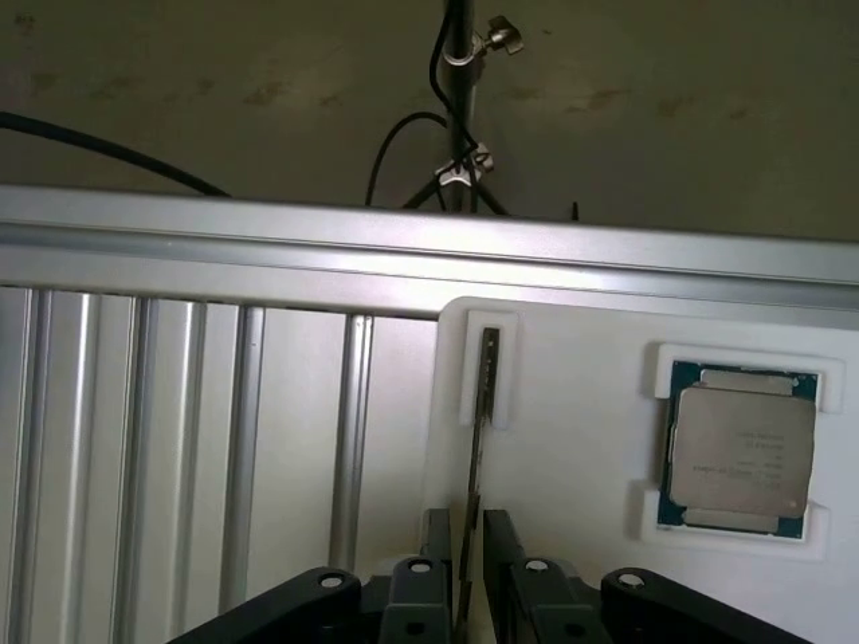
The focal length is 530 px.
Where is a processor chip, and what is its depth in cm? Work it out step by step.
Location: (741, 423)
Edges: (731, 529), (747, 369)
Apparent size = sqrt((747 - 731)^2 + (529 - 369)^2) = 161 px
Actual size ≈ 5.1 cm
Distance = focal length * actual size / apparent size = 530 * 5.1 / 161 = 16.8 cm
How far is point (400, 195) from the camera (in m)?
1.051
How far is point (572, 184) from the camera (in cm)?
103.6
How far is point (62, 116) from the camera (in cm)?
109.0
